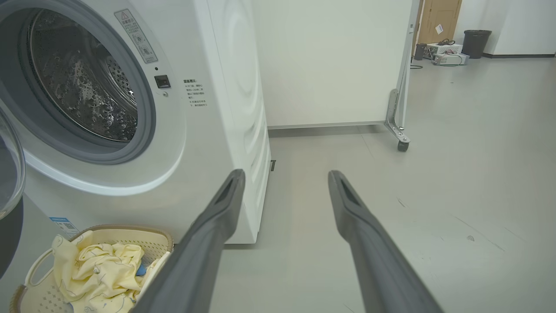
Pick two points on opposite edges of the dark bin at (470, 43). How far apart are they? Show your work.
Real span ≈ 20.9 cm
Edge pixels: (463, 42), (485, 45)
Span in the image = √((485 − 463)² + (45 − 42)²) = 22 px
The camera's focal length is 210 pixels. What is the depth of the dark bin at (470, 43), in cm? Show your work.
Distance from the camera = focal length × real span / span in the image = 210 × 20.9 / 22 = 199.5 cm
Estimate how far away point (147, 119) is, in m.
0.36
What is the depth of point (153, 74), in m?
0.33
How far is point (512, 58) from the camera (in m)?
2.06
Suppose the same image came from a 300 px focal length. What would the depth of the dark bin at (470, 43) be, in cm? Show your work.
Distance from the camera = focal length × real span / span in the image = 300 × 20.9 / 22 = 285.0 cm
